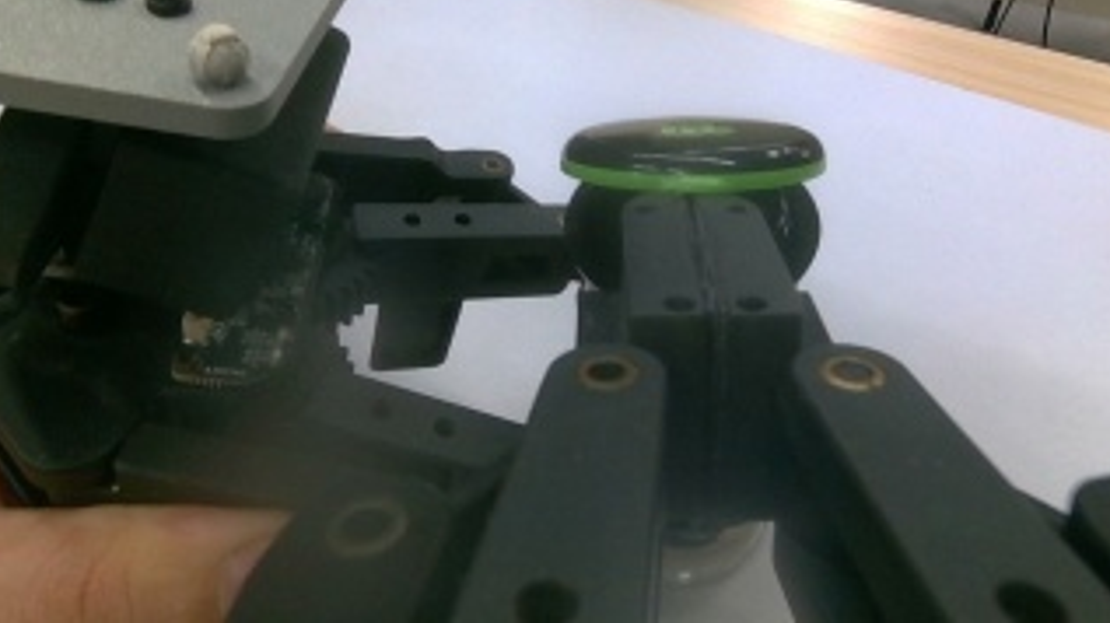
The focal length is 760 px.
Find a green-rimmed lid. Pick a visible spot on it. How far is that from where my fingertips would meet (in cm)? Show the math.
Where the fingertips would meet: pixel (678, 246), depth ≈ 11.2 cm
Green-rimmed lid: pixel (691, 152), depth ≈ 11.2 cm
Forward = object depth - fingertip depth = 11.2 - 11.2 = 0.0 cm
Right of the fingertips ≈ 0.2 cm
Down from the fingertips ≈ -1.4 cm
Distance = √(forward² + right² + down²) = √(0.0² + 0.2² + (-1.4)²) = 1.4 cm
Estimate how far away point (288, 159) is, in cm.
9.7
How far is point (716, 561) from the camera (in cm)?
18.1
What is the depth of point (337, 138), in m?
0.15
